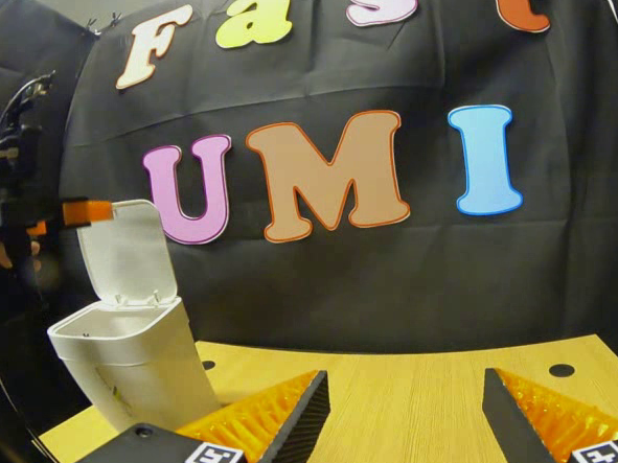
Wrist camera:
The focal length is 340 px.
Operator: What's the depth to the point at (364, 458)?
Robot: 42.6 cm
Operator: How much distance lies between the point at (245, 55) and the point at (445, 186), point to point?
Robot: 69.4 cm
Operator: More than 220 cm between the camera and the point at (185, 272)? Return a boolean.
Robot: false
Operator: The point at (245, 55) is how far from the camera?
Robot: 85.8 cm
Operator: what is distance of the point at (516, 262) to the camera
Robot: 71.6 cm
